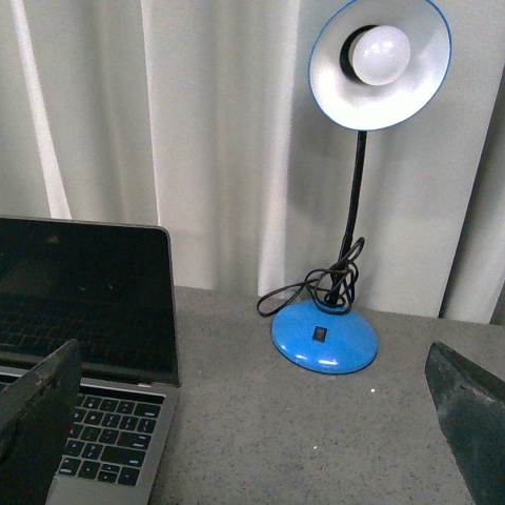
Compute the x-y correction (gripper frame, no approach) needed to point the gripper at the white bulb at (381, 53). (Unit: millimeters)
Right by 136 mm and up by 43 mm.
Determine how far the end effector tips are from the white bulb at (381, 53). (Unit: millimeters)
About 351 mm.
